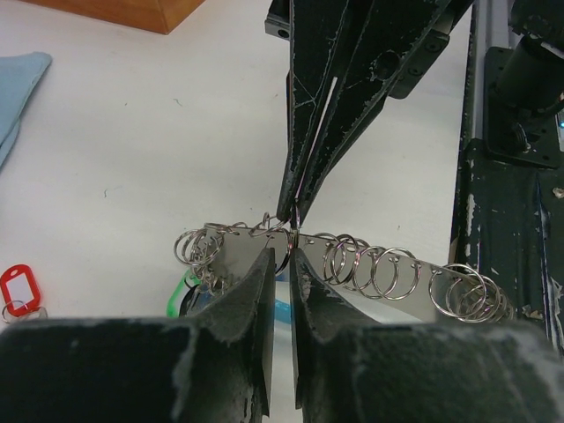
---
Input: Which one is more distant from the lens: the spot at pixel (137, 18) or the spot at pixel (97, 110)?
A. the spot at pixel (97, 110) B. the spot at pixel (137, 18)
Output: B
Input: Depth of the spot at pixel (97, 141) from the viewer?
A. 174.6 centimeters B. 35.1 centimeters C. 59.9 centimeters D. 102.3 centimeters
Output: B
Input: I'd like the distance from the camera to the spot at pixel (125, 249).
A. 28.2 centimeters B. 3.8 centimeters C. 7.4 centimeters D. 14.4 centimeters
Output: A
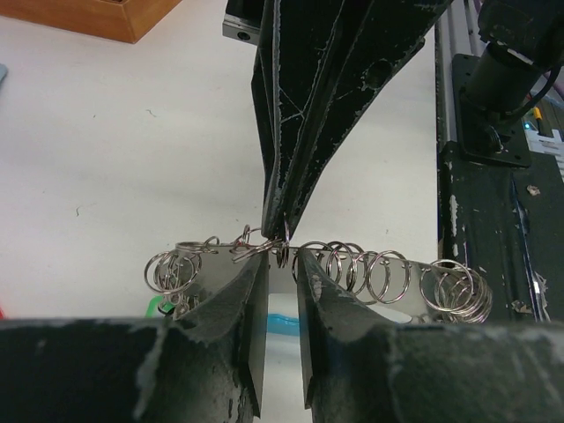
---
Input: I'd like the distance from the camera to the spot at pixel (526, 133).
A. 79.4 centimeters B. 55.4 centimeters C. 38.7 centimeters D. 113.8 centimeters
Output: C
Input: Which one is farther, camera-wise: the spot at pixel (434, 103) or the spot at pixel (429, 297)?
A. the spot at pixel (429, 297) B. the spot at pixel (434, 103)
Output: B
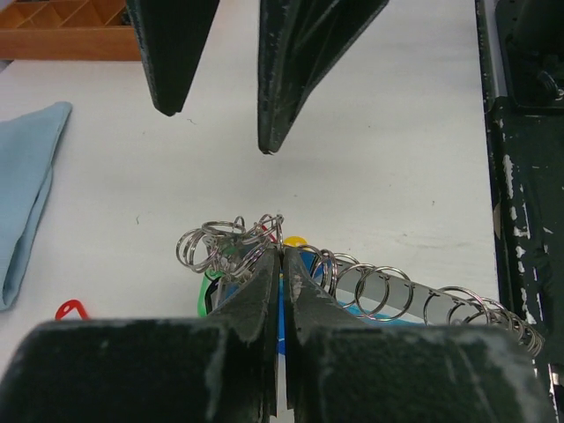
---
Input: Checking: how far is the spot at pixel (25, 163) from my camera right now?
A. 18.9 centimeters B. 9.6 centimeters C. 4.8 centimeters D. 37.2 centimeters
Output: D
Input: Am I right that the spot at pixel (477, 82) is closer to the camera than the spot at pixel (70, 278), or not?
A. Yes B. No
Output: B
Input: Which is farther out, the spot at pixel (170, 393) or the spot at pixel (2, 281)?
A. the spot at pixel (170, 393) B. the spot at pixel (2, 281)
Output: B
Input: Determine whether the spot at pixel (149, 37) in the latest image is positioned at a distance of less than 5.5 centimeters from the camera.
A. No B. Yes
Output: A
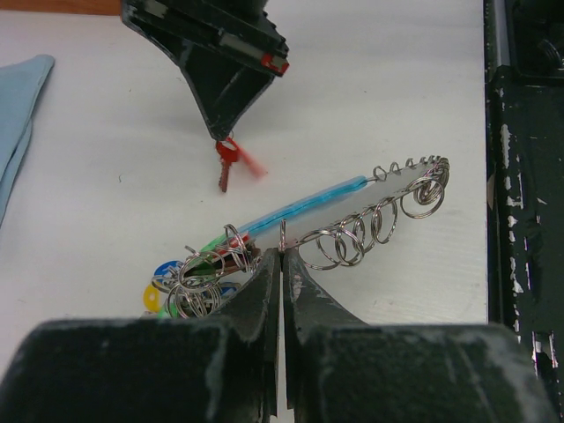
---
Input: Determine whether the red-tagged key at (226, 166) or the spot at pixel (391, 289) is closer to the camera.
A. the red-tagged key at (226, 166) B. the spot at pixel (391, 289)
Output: B
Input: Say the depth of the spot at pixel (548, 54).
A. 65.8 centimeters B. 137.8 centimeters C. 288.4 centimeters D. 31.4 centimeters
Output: D
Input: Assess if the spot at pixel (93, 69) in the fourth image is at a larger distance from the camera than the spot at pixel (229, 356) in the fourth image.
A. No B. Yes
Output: B
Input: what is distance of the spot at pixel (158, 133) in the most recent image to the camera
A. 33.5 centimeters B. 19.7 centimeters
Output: A
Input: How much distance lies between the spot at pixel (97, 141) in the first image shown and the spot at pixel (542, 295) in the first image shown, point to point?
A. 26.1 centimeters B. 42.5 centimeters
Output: B
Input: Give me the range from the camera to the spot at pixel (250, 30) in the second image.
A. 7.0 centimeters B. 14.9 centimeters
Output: B
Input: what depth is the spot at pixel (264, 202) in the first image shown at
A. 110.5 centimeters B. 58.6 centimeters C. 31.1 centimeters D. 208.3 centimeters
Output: C
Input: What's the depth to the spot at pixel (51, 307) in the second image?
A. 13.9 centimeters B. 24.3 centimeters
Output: B
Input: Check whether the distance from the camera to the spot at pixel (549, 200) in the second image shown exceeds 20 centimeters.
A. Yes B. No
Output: A
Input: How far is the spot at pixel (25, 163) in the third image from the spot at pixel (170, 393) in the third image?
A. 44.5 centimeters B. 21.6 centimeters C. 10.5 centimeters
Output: A
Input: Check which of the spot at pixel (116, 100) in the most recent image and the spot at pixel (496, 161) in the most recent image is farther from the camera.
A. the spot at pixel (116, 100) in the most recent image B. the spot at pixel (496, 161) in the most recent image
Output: A
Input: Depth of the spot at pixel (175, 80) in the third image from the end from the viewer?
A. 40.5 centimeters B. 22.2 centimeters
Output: A
